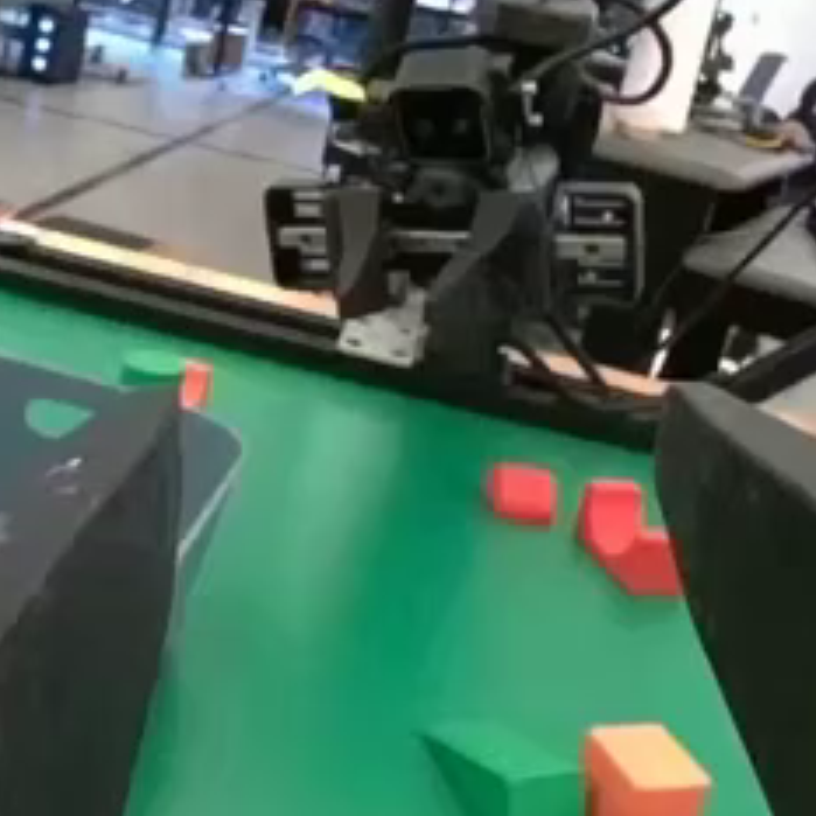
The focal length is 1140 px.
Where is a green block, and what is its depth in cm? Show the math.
Pixel: (520, 786)
Edge pixels: (464, 811), (550, 758)
Span in the image = sqrt((550 - 464)^2 + (811 - 758)^2) = 101 px
Physical span ≈ 3.5 cm
Distance = focal length * physical span / span in the image = 1140 * 3.5 / 101 = 39.5 cm
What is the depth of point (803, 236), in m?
1.27
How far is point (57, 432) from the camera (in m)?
0.46
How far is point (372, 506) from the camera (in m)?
0.59
